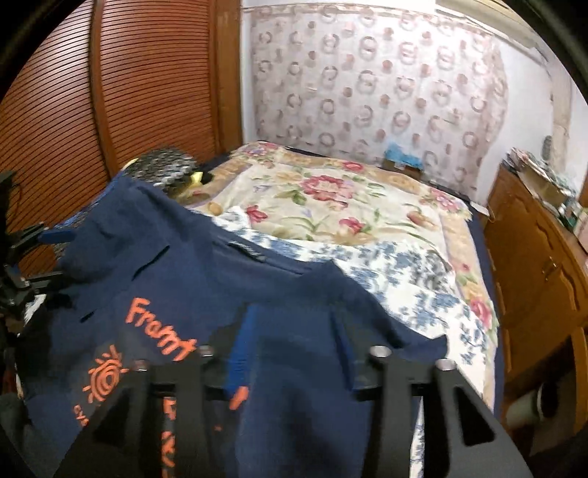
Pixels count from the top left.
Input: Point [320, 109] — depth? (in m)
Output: 1.720 metres
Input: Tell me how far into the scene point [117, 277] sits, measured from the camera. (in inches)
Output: 8.8 inches
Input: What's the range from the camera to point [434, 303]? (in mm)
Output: 212 millimetres
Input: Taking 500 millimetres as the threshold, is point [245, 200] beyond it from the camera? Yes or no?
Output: Yes
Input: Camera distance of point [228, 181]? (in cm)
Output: 98.8 centimetres
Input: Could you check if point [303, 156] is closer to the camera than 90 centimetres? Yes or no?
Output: No
